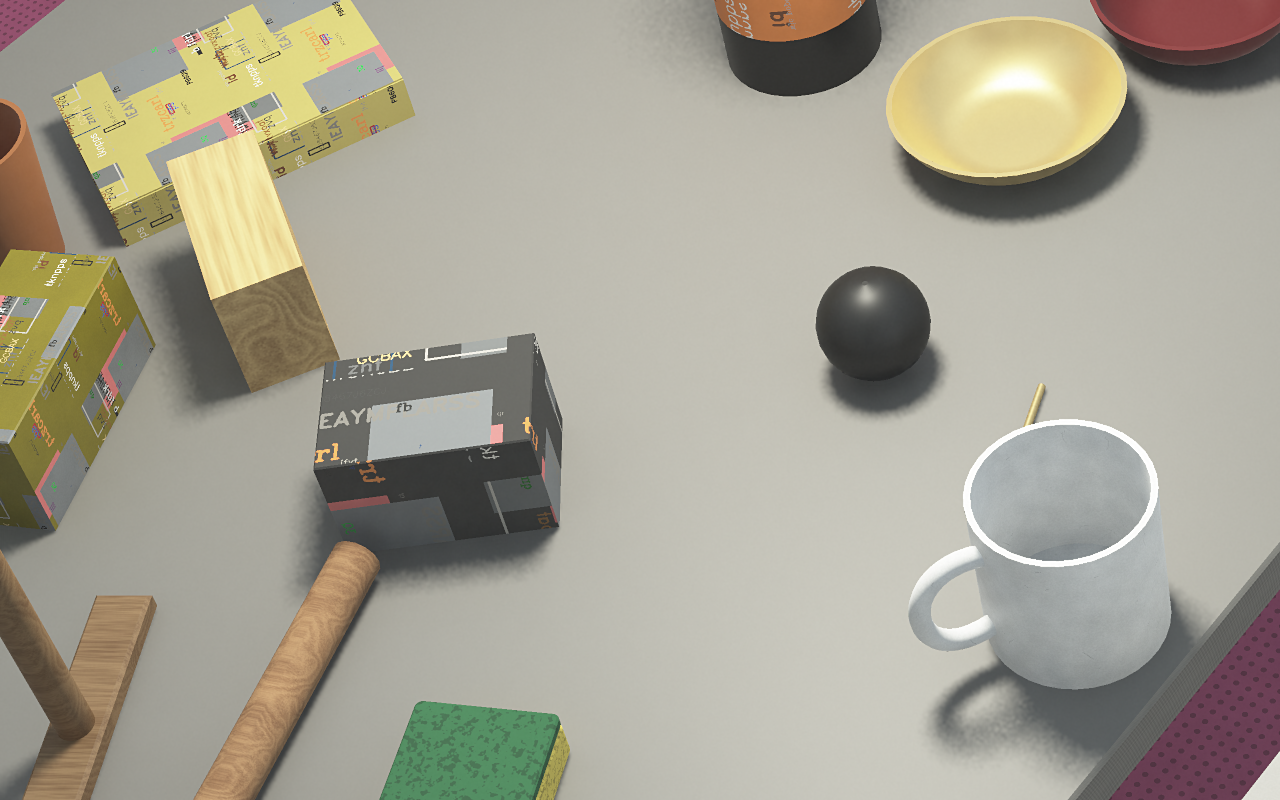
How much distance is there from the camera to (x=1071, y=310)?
55.55 inches

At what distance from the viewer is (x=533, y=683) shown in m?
1.32

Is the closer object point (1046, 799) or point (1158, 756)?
point (1046, 799)

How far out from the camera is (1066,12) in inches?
61.68

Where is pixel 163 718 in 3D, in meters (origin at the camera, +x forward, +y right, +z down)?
(1.349, -0.228, 0.152)

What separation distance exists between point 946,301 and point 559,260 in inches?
8.49

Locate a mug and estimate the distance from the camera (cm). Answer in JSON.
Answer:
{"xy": [1059, 517], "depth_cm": 129.1}

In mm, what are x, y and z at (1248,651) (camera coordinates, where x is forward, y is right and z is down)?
(2089, 451, 186)

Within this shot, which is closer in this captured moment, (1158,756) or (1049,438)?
(1049,438)

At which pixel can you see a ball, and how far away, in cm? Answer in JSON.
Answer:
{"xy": [873, 323], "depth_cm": 136.4}

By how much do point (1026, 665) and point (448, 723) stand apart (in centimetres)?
26.1

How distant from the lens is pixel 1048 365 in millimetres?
1389

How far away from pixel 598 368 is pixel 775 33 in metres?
0.22

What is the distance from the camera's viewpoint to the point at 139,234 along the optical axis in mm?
1590

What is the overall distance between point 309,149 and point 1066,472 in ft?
1.76

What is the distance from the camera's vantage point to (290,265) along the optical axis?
1445mm

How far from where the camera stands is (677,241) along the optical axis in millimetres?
1503

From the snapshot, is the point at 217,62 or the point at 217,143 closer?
the point at 217,143

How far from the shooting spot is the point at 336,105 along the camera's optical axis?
159.5 cm
